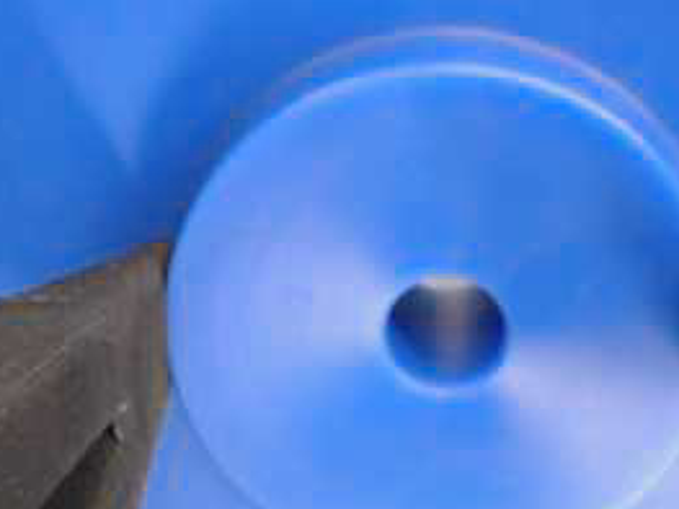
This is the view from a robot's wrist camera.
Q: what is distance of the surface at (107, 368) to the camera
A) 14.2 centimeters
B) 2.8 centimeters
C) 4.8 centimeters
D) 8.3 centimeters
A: A)
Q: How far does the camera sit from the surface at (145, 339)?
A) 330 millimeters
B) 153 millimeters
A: B)
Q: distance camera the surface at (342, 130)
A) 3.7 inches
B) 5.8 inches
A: B)
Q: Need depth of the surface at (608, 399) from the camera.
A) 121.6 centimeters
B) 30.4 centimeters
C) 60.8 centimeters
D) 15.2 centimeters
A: D)
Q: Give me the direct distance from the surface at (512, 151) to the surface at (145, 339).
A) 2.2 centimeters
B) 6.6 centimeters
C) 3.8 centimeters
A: C)
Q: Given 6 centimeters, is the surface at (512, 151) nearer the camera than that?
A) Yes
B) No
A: B)
